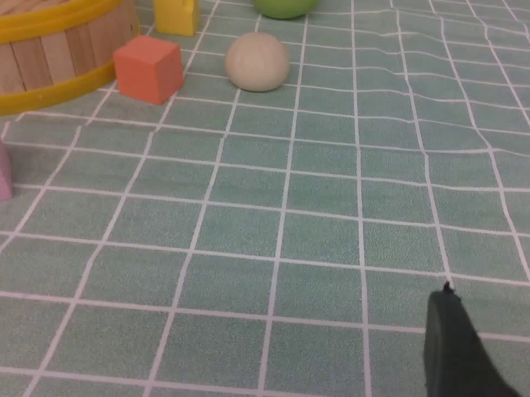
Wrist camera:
Query: the orange foam cube, width
Use millimetres.
Result: approximately 52 millimeters
